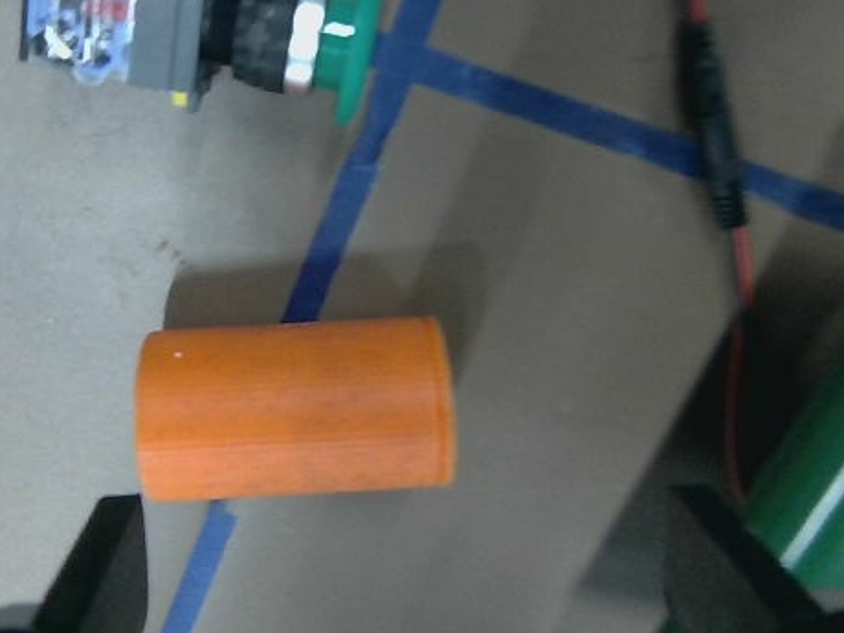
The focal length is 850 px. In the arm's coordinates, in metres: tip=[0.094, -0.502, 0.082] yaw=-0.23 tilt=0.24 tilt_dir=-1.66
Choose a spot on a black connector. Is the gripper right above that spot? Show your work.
Black connector: at (703, 88)
Where the gripper would land: (369, 326)
Error right in the picture: about 0.089 m
Error up in the picture: about 0.059 m
Picture right, in the arm's axes = (cos(yaw), sin(yaw)) = (cos(-0.23), sin(-0.23)) = (0.974, -0.228)
Picture up, in the arm's axes = (-sin(yaw), cos(yaw)) = (0.228, 0.974)
Move = error right * picture right + error up * picture up = 0.089 * (0.974, -0.228) + 0.059 * (0.228, 0.974) = (0.100, 0.037) m
Goal = tip + move = (0.094, -0.502) + (0.100, 0.037) = (0.194, -0.465) m
Distance to move = sqrt(0.100^2 + 0.037^2) = 0.107 m
Lined up (within 0.02 m)? 0.107 >= 0.02, so no
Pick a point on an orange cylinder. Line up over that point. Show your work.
Orange cylinder: at (316, 406)
Where the gripper would land: (369, 326)
Error right in the picture: about -0.015 m
Error up in the picture: about -0.015 m
Picture right, in the arm's axes = (cos(yaw), sin(yaw)) = (cos(-0.23), sin(-0.23)) = (0.974, -0.228)
Picture up, in the arm's axes = (-sin(yaw), cos(yaw)) = (0.228, 0.974)
Move = error right * picture right + error up * picture up = -0.015 * (0.974, -0.228) + (-0.015) * (0.228, 0.974) = (-0.018, -0.011) m
Goal = tip + move = (0.094, -0.502) + (-0.018, -0.011) = (0.076, -0.513) m
Distance to move = sqrt((-0.018)^2 + (-0.011)^2) = 0.021 m
Lined up before moving (within 0.02 m)? 0.021 >= 0.02, so no
